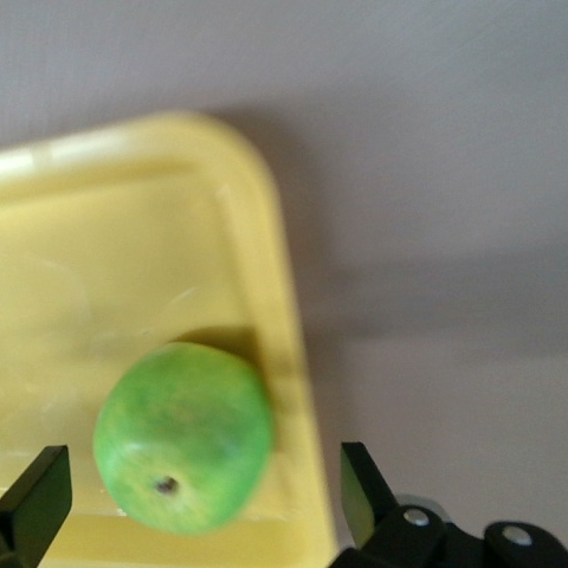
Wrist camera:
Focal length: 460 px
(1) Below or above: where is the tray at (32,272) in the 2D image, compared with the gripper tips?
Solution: above
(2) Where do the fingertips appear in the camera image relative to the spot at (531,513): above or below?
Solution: above
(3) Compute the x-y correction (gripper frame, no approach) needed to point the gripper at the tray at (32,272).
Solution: left: 9.1 cm and up: 5.8 cm
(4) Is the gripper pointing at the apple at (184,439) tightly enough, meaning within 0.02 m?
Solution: yes
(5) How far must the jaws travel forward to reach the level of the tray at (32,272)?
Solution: approximately 7.4 cm
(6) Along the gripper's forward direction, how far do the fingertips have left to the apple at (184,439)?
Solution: approximately 1.2 cm
